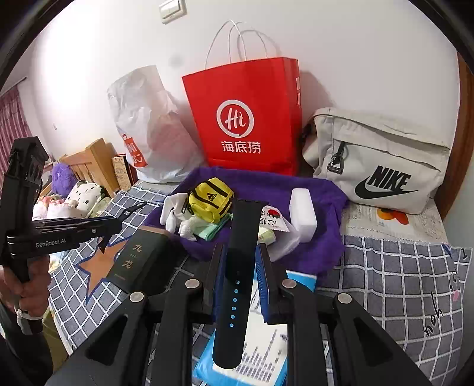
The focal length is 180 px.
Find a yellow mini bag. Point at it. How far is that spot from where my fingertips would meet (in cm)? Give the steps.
Where the fingertips would meet: pixel (242, 252), depth ≈ 12.9 cm
Yellow mini bag: pixel (212, 197), depth ≈ 35.9 cm
Forward = object depth - fingertip depth = 35.9 - 12.9 = 23.0 cm
Right of the fingertips ≈ -5.8 cm
Down from the fingertips ≈ -4.5 cm
Straight-line distance = √(forward² + right² + down²) = √(23.0² + (-5.8)² + (-4.5)²) = 24.1 cm
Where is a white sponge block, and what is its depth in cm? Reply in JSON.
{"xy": [302, 208], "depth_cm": 27.5}
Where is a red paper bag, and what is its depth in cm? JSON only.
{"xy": [249, 119], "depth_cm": 33.4}
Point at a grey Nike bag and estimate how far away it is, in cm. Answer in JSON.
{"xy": [379, 160], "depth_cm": 25.4}
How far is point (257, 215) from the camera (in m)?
0.141
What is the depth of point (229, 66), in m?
0.273
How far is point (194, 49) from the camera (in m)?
0.356
